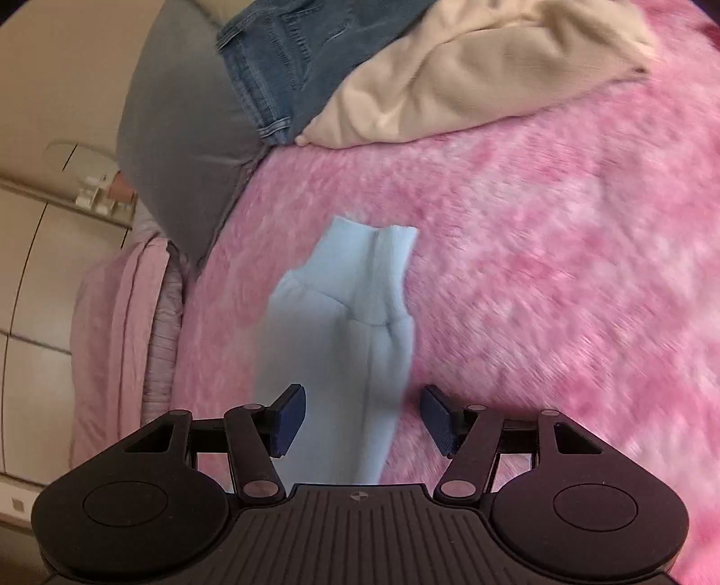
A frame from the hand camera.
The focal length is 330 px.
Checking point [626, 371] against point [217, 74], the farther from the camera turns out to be point [217, 74].
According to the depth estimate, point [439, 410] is 11 cm from the camera.
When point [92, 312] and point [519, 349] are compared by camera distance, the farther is point [92, 312].
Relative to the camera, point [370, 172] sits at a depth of 18 cm.
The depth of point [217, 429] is 8 cm.
